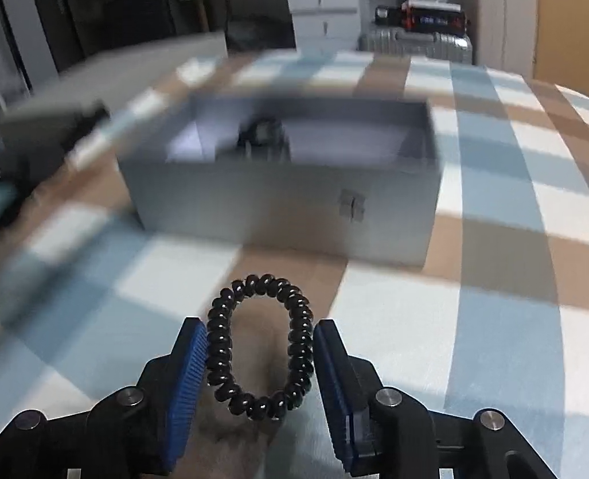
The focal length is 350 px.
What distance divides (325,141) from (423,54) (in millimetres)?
1245

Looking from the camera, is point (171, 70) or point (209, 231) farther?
point (171, 70)

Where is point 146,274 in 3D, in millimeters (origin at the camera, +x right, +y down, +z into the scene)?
(-90, 22, 202)

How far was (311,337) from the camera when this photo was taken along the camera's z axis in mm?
125

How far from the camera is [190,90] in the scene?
0.48m

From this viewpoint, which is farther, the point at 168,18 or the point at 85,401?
the point at 168,18

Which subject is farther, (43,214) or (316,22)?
(316,22)

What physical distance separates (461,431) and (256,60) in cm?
61.8

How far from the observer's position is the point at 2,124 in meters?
0.52

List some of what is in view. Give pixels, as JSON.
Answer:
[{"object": "black spiral hair tie", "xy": [261, 348]}]

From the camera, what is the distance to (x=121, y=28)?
1716 mm

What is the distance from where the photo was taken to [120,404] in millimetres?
68

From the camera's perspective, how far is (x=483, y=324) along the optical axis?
0.507ft

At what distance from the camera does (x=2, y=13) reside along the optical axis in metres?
1.71

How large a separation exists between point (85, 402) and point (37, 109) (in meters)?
0.53

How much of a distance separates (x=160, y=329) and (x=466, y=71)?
20.86 inches

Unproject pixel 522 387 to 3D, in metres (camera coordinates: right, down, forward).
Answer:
(0.105, 0.066, 0.126)

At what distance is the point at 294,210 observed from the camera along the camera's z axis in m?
0.18
